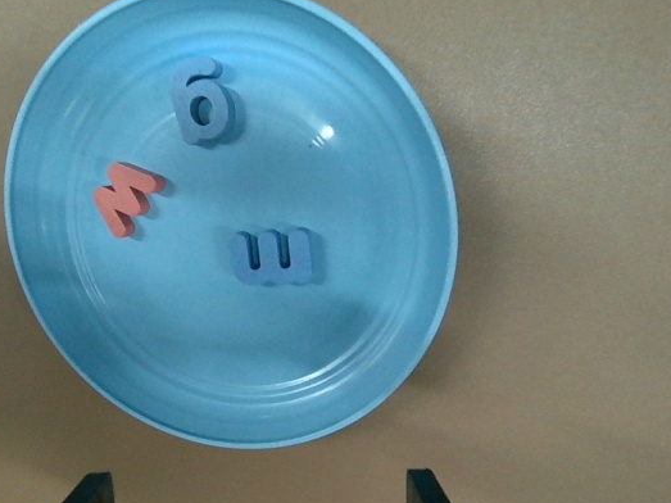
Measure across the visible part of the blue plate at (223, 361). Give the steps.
Real span ≈ 19.3 cm
Edge pixels: (7, 216), (456, 216)
Apparent span = 456 - 7 = 449 px
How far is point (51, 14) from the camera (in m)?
0.214
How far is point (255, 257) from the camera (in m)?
0.225
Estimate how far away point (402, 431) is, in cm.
24.5
